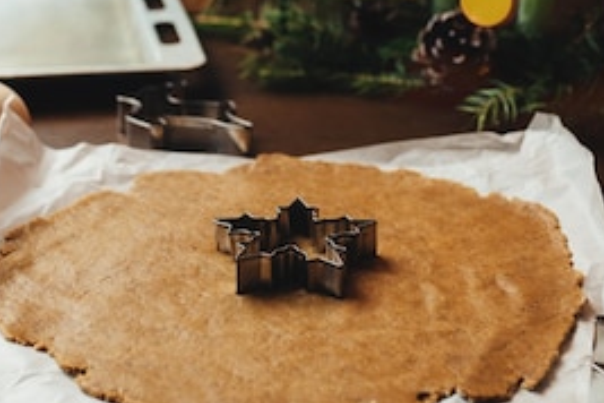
From the image, estimate how long the star cutter on dough at (292, 259) really is. (Unit: inches) Roughly is fine. Format: JSON
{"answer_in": 3}

What is the distance between the camera and the star cutter on dough at (292, 259), in inches? Roughly is fine. Format: JSON
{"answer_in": 33}

